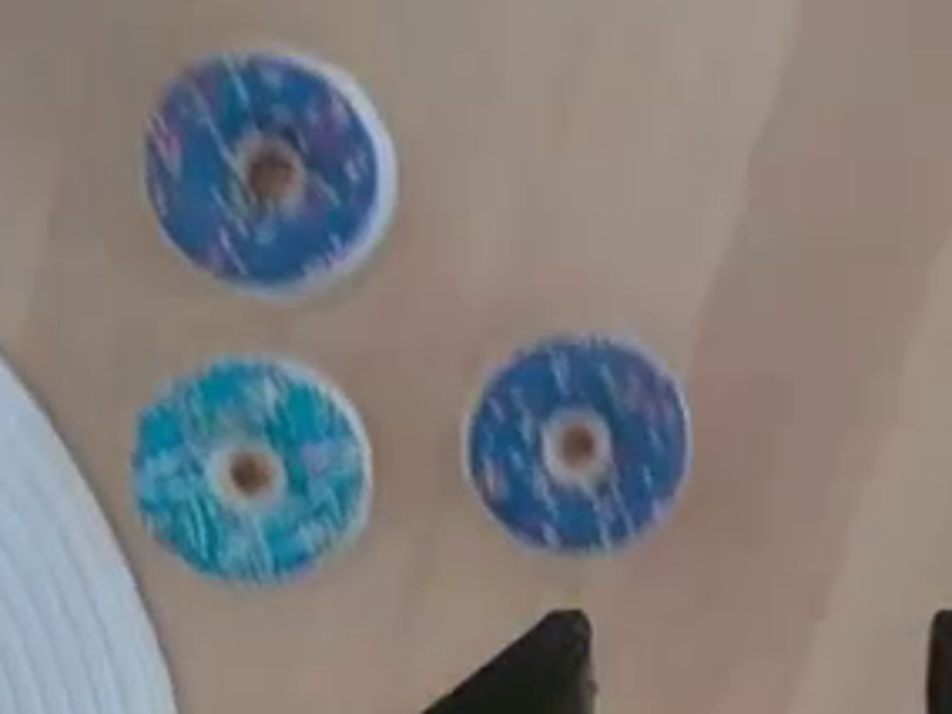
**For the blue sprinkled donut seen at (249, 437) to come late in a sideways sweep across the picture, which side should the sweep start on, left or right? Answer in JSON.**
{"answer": "right"}

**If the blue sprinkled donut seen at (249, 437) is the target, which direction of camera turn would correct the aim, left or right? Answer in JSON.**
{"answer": "left"}

